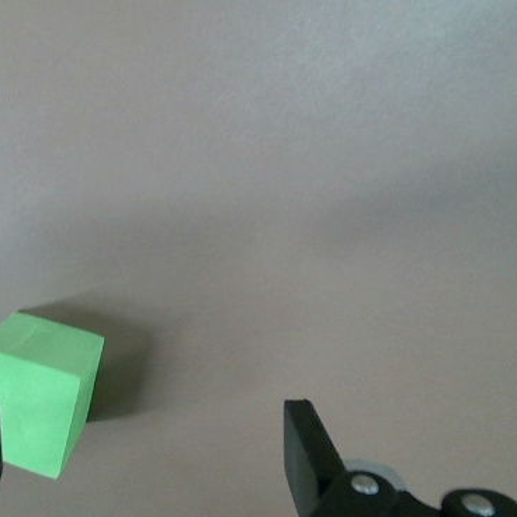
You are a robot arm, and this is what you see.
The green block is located 13.5 cm from the end effector's fingertips.
